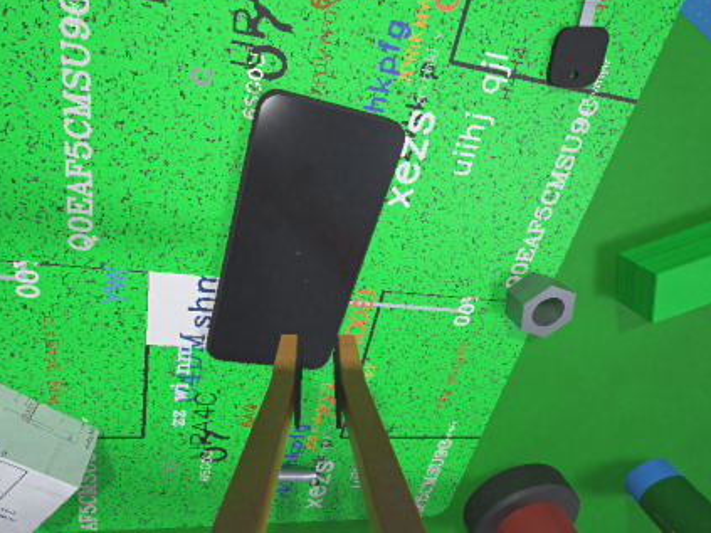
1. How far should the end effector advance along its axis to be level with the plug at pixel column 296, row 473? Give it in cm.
5.5 cm
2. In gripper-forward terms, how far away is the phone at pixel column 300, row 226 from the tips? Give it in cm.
6.3 cm
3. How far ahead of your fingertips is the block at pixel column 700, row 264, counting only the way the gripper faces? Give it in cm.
8.1 cm
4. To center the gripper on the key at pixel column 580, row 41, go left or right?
Right
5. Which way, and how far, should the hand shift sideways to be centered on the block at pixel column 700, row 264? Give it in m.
Right by 0.213 m
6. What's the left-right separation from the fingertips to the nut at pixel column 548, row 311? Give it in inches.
Right by 5.5 in
